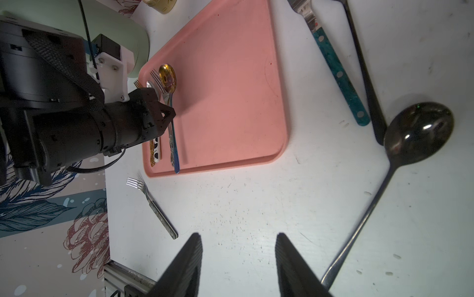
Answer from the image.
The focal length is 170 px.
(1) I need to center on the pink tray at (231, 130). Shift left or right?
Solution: Left.
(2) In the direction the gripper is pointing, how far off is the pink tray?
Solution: Approx. 19.7 centimetres.
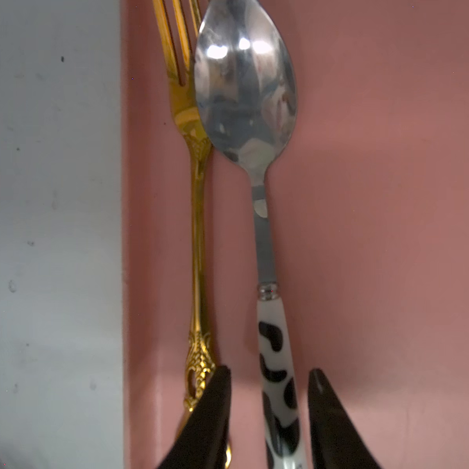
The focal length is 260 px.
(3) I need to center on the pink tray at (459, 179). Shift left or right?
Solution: Right.
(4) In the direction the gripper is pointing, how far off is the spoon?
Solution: Approx. 4.3 centimetres.
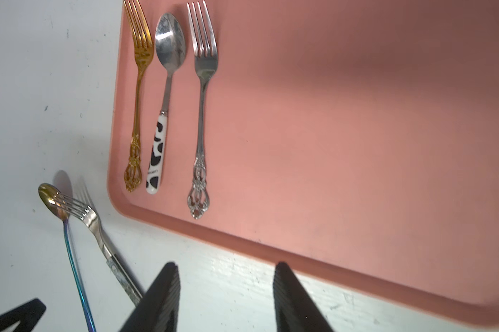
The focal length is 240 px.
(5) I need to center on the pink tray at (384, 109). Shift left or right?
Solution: Right.
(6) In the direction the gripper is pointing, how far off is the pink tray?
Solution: Approx. 12.7 centimetres.
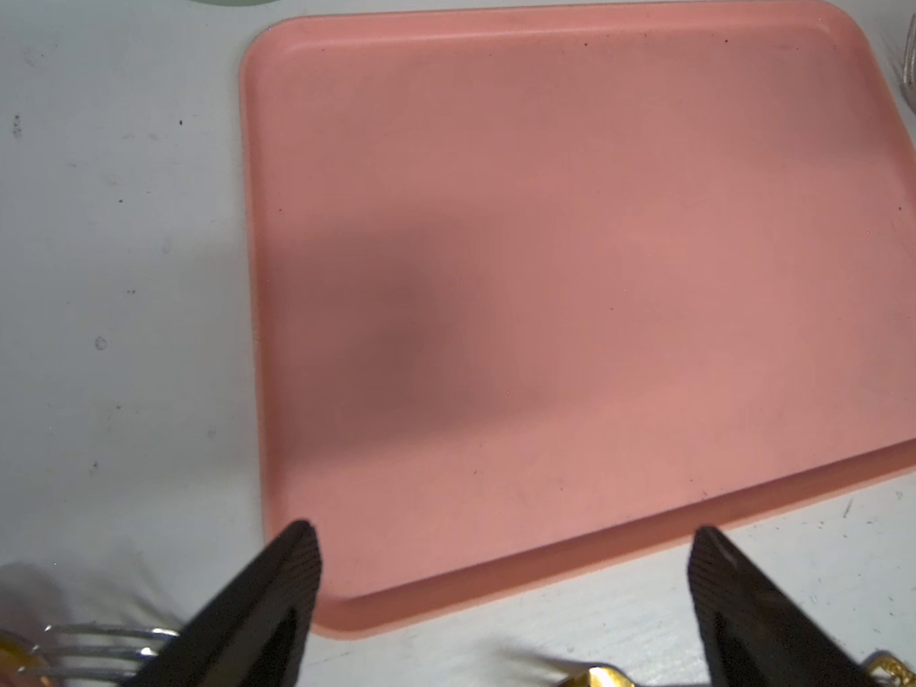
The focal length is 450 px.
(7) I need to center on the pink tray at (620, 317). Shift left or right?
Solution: Right.
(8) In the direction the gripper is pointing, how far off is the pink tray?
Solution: Approx. 13.7 centimetres.
